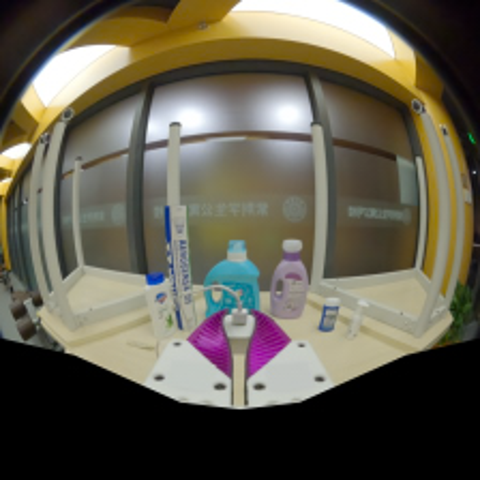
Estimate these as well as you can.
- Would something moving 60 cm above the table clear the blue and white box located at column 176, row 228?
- Yes
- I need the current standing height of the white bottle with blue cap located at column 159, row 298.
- 19.0 cm
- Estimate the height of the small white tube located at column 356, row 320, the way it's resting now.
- 11.9 cm
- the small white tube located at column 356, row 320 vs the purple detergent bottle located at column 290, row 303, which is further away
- The purple detergent bottle
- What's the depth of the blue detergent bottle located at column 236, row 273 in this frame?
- 54.8 cm
